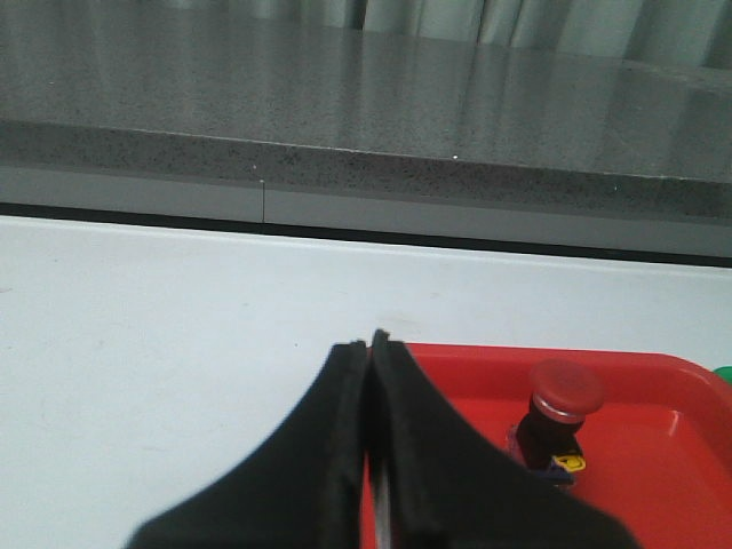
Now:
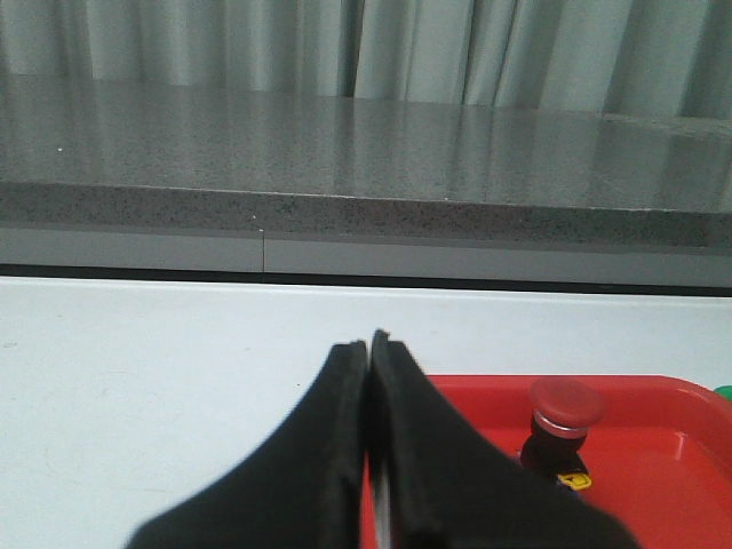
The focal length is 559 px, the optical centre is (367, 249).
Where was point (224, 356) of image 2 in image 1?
[222, 311]
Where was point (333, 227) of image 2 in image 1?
[336, 180]
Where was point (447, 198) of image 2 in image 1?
[456, 156]
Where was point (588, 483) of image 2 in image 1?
[582, 465]
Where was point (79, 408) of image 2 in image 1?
[75, 362]
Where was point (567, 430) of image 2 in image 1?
[566, 415]
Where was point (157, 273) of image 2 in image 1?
[154, 219]
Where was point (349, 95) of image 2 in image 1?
[358, 27]
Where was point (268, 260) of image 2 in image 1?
[268, 211]
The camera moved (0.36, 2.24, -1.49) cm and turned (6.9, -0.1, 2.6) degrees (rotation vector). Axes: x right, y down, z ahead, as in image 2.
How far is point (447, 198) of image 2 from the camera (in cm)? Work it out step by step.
Same point in image 1: (456, 156)
Lens distortion: small
Corrected for the turn = (456, 156) rotated by (-6.9, 0.1, -2.6) degrees = (453, 220)
Shift in y = 220 - 198 = 22 px
Pixels from centre = 220 - 249 = -29 px
Depth = (focal length * move down - pixels from centre * move ahead) / shift = (559 * 2.24 - (-29) * (-1.49)) / 22 = (1252.16 - 43.21) / 22 = 1208.95 / 22 = 55.0 cm
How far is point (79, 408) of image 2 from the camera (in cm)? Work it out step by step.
Same point in image 1: (75, 362)
Lens distortion: small
Corrected for the turn = (75, 362) rotated by (-6.9, 0.1, -2.6) degrees = (73, 448)
Shift in y = 448 - 408 = 40 px
Pixels from centre = 448 - 249 = 199 px
Depth = (focal length * move down - pixels from centre * move ahead) / shift = (559 * 2.24 - 199 * (-1.49)) / 40 = (1252.16 - (-296.51)) / 40 = 1548.67 / 40 = 38.7 cm
